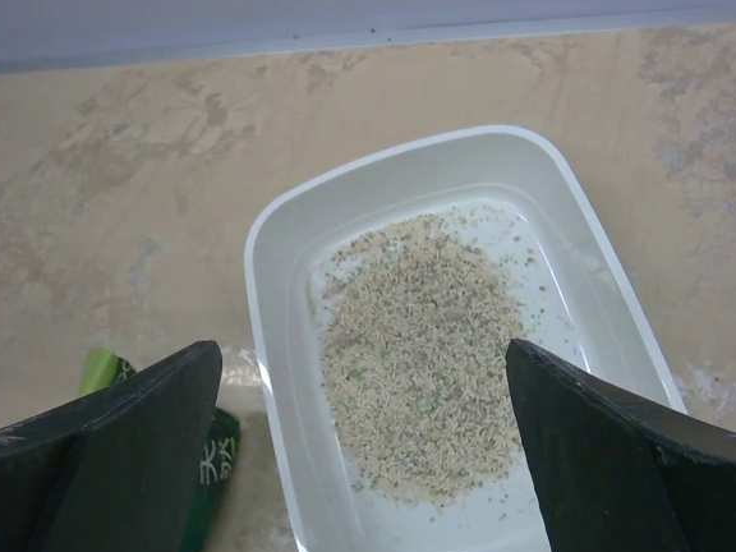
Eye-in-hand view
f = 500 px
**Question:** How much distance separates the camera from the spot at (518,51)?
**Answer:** 529 mm

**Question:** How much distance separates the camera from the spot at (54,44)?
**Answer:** 655 mm

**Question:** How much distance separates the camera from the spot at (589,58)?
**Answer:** 511 mm

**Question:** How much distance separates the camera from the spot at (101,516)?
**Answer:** 83 mm

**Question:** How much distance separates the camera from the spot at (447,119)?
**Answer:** 518 mm

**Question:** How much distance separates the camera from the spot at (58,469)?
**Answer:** 72 mm

